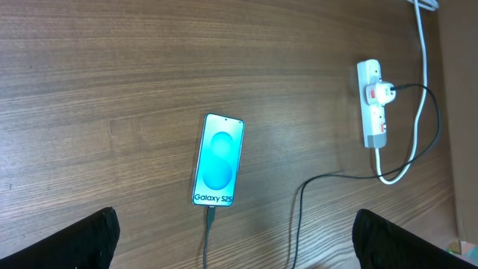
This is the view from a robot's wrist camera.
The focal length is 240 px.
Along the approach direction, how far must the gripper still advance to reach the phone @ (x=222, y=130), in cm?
28.7

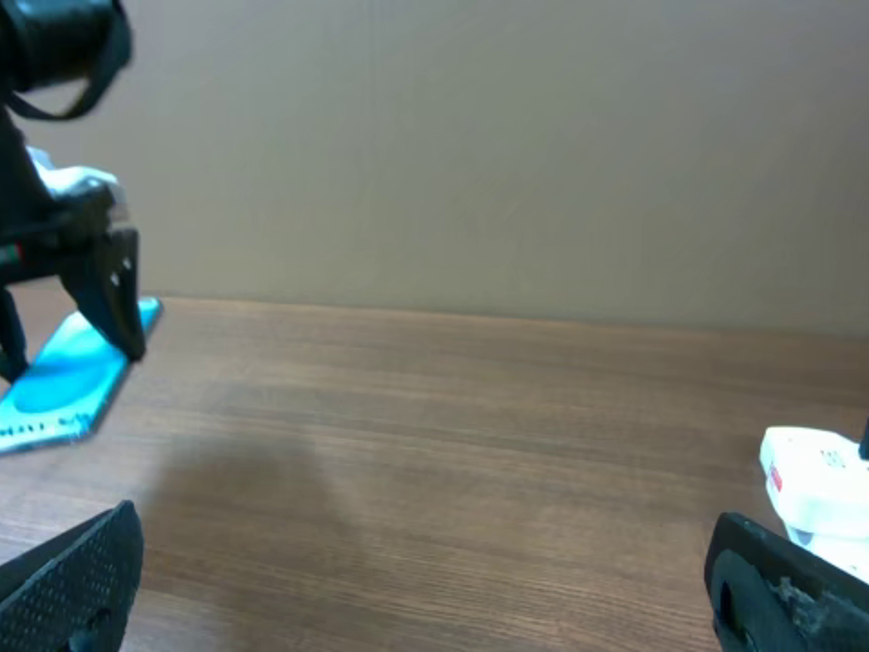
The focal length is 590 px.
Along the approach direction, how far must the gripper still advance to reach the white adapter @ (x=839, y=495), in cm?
16.0

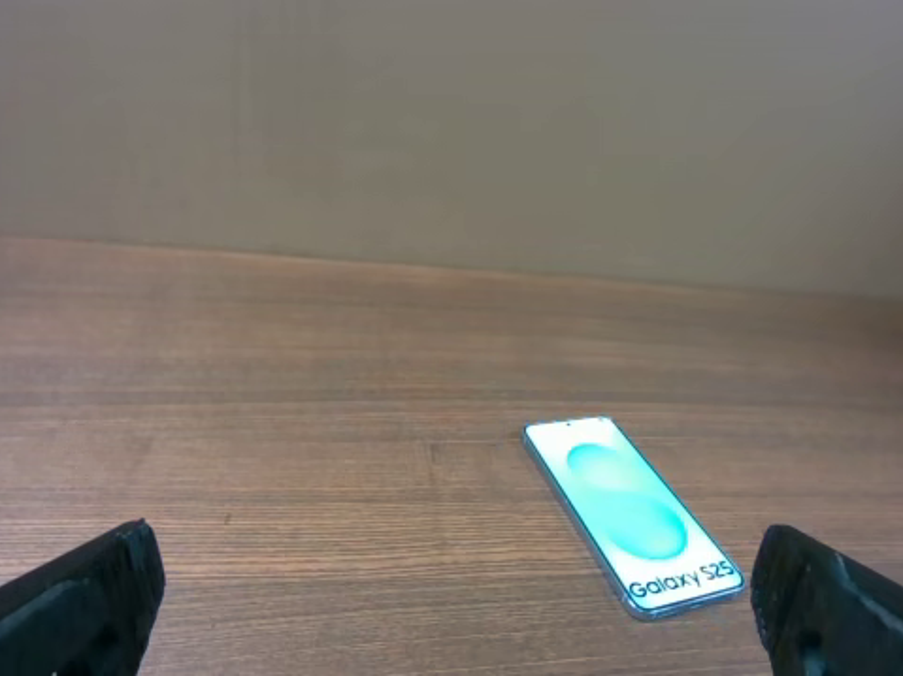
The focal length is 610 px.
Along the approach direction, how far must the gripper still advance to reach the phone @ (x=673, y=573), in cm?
16.0

